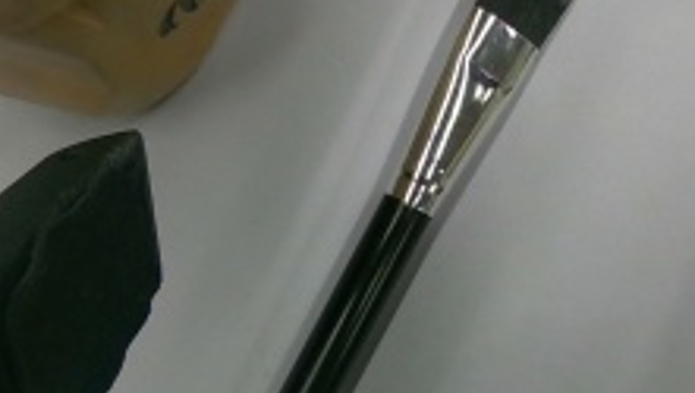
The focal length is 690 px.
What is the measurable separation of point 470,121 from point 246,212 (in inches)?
2.17

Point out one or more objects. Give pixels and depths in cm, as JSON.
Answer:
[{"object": "brush", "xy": [413, 205], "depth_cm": 15.1}]

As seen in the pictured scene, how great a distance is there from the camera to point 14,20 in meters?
0.094

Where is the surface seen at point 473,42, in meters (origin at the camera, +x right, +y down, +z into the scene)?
(0.028, -0.034, 0.151)

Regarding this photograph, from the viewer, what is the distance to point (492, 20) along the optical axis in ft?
0.487

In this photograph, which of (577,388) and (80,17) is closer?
(80,17)

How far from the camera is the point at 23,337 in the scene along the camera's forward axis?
69mm

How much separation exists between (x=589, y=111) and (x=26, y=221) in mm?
123

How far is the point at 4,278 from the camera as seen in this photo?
6.8 centimetres

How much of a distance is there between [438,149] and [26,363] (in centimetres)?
10.2

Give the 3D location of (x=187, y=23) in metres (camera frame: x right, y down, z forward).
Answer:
(-0.030, -0.033, 0.133)

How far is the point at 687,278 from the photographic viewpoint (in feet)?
0.506

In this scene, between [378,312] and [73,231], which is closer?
[73,231]

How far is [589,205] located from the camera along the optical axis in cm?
15.5

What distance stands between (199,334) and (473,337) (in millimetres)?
63

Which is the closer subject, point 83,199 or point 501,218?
point 83,199

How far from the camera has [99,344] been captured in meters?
0.084

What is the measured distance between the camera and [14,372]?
68mm
